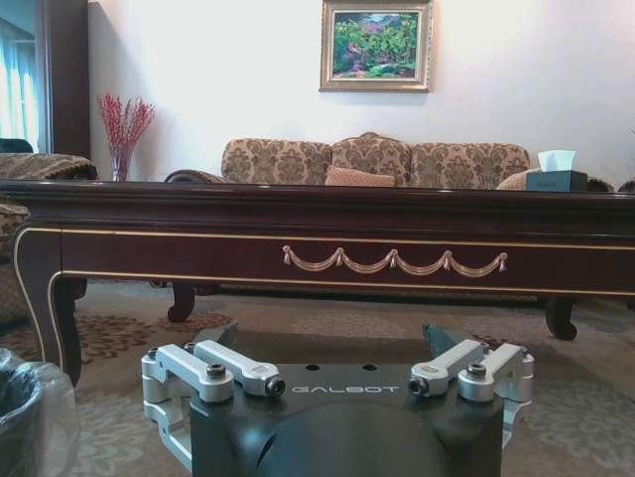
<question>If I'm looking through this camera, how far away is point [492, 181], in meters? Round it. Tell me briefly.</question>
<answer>Estimated at 2.5 metres.</answer>
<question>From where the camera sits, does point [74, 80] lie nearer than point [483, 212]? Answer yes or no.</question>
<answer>No</answer>
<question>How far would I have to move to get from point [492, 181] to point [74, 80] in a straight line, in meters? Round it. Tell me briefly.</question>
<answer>Approximately 3.0 metres.</answer>
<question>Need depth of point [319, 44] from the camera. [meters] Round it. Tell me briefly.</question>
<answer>Roughly 2.9 metres.</answer>
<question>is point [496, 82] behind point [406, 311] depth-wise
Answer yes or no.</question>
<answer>Yes</answer>
